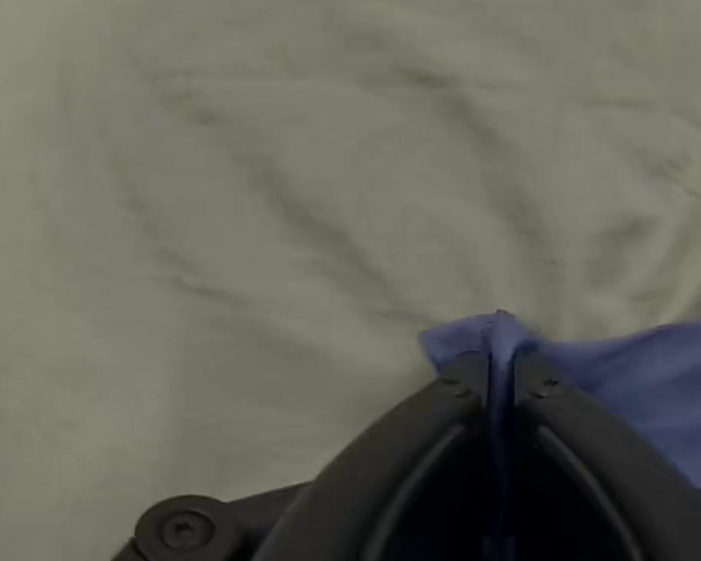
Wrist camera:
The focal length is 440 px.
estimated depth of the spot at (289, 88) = 15.0 cm
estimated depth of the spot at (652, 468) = 6.1 cm
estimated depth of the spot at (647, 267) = 9.9 cm
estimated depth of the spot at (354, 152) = 13.3 cm
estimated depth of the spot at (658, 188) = 10.2 cm
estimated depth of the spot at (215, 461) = 12.0 cm
